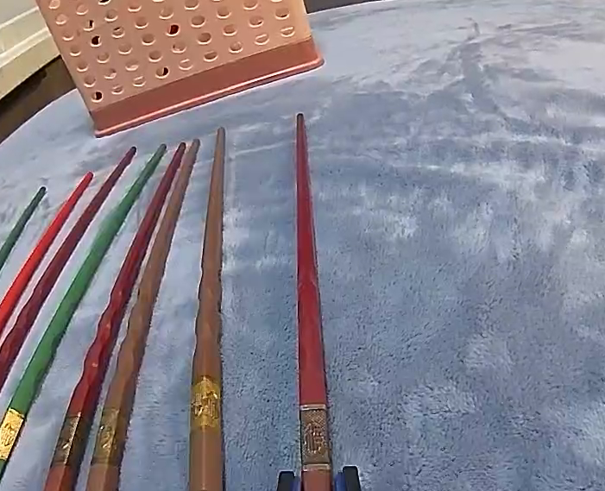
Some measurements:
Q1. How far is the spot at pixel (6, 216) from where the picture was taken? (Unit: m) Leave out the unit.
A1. 0.333

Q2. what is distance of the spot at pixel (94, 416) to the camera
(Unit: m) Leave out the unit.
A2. 0.159

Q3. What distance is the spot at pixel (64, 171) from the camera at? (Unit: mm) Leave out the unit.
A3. 359

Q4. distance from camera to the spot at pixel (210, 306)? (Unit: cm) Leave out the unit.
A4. 18.2

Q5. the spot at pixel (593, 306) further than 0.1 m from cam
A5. Yes.

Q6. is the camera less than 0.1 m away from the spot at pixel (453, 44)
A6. No.

